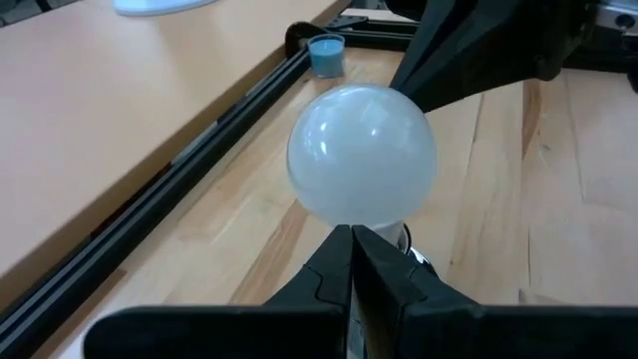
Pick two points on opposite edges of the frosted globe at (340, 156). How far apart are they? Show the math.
True span ≈ 5.6 cm
Edge pixels: (287, 156), (436, 156)
Span in the image = 436 − 287 = 149 px
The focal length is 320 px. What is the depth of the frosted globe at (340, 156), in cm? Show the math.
Distance from the camera = focal length × true span / span in the image = 320 × 5.6 / 149 = 12.0 cm
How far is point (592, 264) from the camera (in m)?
0.23
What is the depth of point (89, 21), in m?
0.74
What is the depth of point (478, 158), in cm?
31.5
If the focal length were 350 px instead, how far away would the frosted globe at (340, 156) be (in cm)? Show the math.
Distance from the camera = focal length × true span / span in the image = 350 × 5.6 / 149 = 13.2 cm
